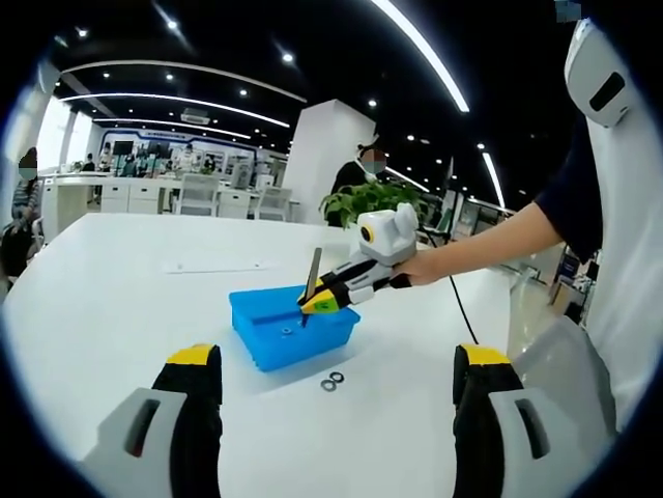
point <191, 208> range from camera ... 197.7 centimetres
point <254, 392> range from camera ... 19.1 centimetres
point <339, 162> range from camera ... 325.0 centimetres
point <281, 227> range from camera ... 107.8 centimetres
point <366, 356> range from camera ... 30.4 centimetres
point <481, 336> range from camera ... 41.0 centimetres
point <373, 284> z-depth ... 28.2 centimetres
spatial distance point <191, 208> to point <339, 162> ... 226.0 centimetres
